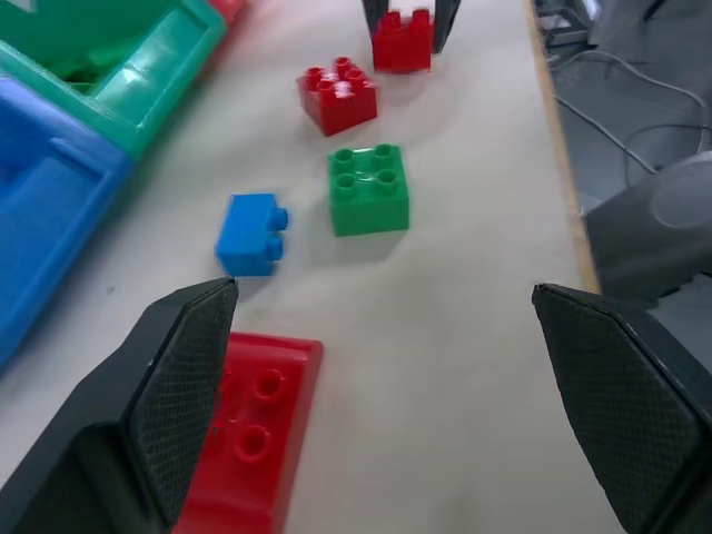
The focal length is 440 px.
Question: Identify the direction, left or right, in which the blue block at column 248, row 249 must move to be horizontally centred in the picture.
[1] right
[2] left
Answer: 1

Question: From the red block at column 339, row 97 to the blue block at column 248, row 249: what is the 3D move in camera-relative left/right, up/down and forward/back?
[1] right 3.3 cm, up 7.7 cm and back 4.8 cm
[2] left 3.3 cm, down 7.7 cm and back 4.8 cm
[3] left 3.3 cm, up 7.7 cm and back 4.8 cm
[4] right 3.3 cm, down 7.7 cm and back 4.8 cm
Answer: 2

Question: Quick one: the blue block at column 248, row 249 narrower than 5 cm?
[1] No
[2] Yes
Answer: 2

Question: Is the width of the red block at column 339, row 97 over 2 cm?
[1] No
[2] Yes
Answer: 2

